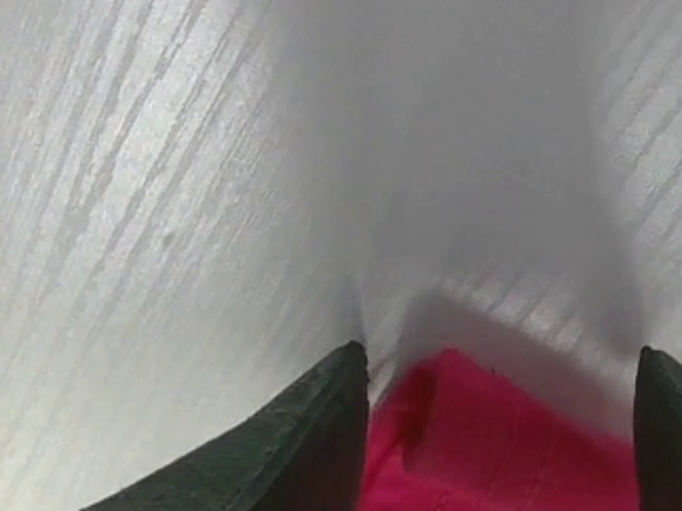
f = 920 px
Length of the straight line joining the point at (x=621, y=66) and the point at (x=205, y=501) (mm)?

83 millimetres.

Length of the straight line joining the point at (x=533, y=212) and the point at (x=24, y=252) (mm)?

78 millimetres.

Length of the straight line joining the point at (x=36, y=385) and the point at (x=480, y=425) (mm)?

73 millimetres.

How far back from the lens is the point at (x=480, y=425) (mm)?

153 millimetres.

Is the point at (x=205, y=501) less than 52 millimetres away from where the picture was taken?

No.

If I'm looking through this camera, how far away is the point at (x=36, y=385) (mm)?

160 millimetres.

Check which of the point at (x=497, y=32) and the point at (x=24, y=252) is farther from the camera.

The point at (x=24, y=252).

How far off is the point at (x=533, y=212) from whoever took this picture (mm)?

139 millimetres.

